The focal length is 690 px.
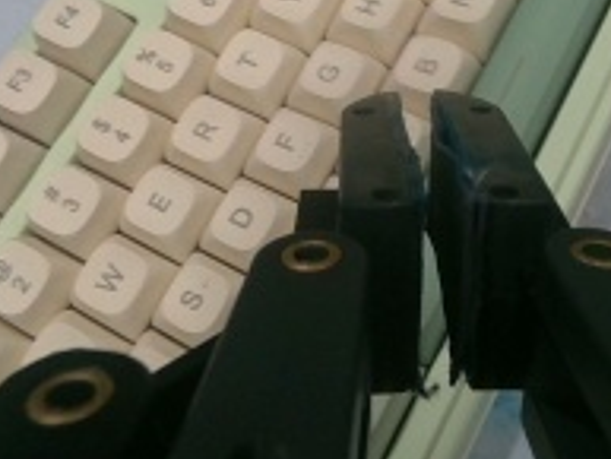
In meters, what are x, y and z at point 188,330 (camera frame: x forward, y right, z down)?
(0.140, -0.023, 0.020)

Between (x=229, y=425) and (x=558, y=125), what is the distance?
11.0 cm

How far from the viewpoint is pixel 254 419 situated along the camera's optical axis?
0.06 m

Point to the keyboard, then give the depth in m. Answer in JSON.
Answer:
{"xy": [185, 68], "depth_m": 0.159}

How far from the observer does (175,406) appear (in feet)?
0.23

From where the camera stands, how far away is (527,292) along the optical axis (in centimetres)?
8.1

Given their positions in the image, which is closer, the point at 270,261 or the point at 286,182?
the point at 270,261

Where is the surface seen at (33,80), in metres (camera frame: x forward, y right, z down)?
(0.165, -0.062, -0.035)

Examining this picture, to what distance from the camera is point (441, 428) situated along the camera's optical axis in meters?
0.13

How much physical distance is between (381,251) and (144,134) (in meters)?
0.09

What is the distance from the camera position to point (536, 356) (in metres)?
0.08

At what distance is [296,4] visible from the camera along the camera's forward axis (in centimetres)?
15.9

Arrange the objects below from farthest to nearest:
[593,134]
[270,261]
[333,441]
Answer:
[593,134] → [270,261] → [333,441]

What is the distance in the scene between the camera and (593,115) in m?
0.14

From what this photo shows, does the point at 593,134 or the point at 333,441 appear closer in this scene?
the point at 333,441

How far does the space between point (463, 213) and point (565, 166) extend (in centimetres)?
6.6

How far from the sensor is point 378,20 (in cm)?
15.2

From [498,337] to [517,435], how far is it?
0.07 metres
